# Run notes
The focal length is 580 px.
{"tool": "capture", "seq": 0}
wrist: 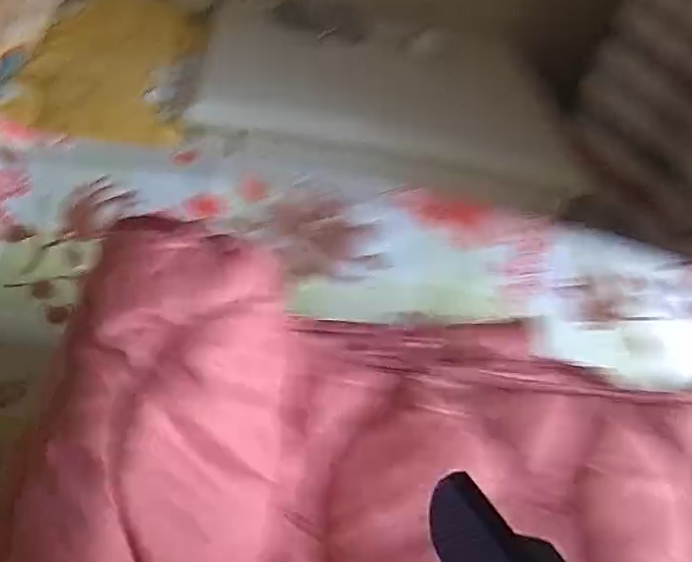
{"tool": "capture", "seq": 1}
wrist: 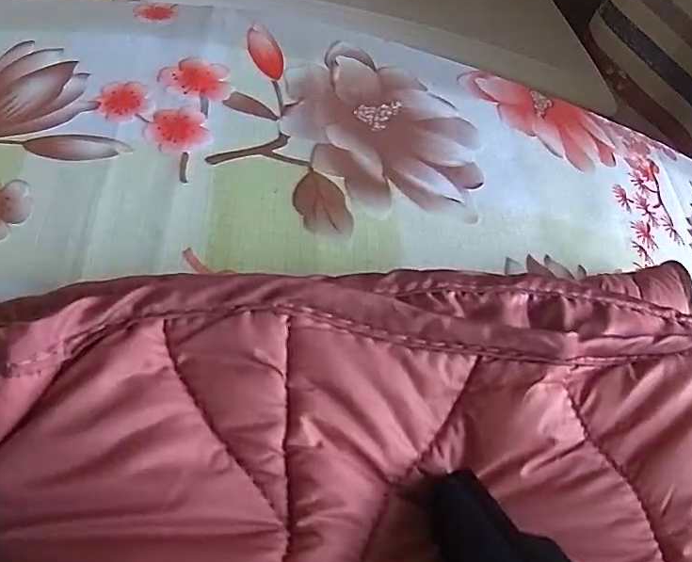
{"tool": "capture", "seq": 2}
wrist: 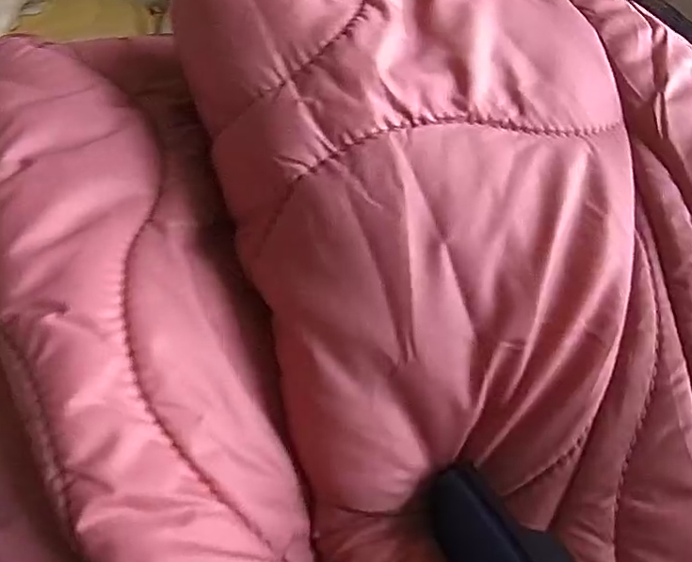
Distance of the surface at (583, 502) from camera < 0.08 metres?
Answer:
Nope
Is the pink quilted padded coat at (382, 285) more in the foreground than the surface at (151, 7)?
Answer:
Yep
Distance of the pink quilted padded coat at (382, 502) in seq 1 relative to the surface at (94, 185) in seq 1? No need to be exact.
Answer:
0.11 metres
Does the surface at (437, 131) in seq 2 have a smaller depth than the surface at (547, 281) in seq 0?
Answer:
Yep
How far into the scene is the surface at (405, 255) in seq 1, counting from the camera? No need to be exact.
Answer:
0.17 metres
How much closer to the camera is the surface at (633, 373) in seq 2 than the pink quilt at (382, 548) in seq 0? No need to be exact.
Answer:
0.06 metres
